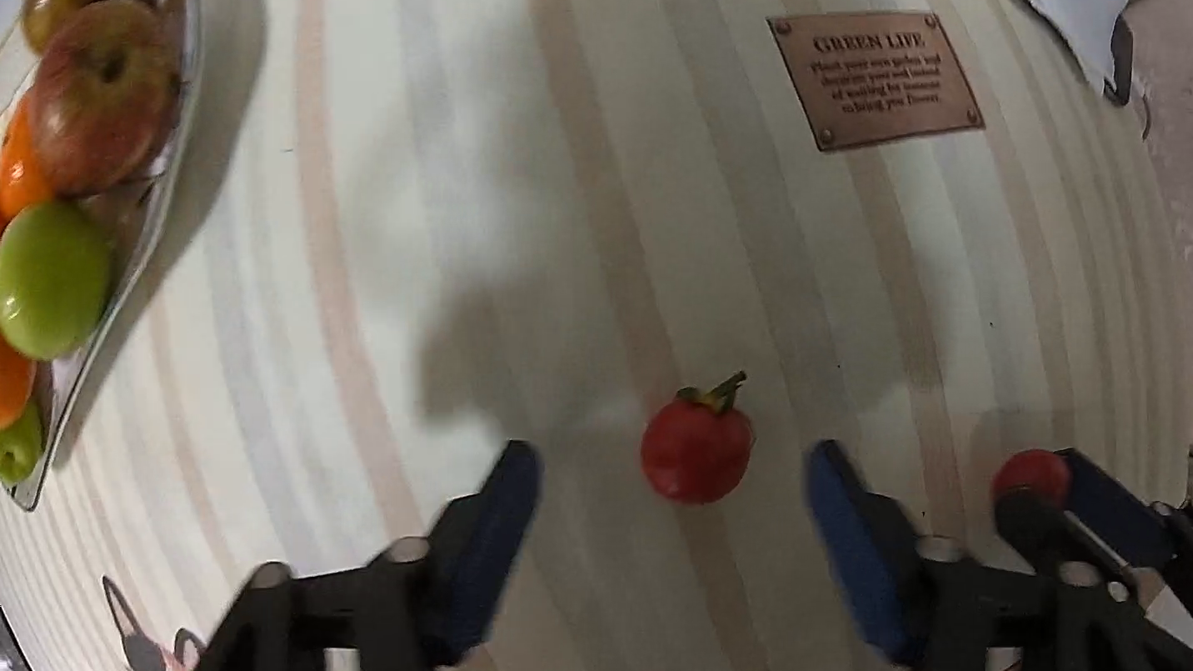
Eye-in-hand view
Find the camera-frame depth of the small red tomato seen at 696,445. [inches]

4.8 in

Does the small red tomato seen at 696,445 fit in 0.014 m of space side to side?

No

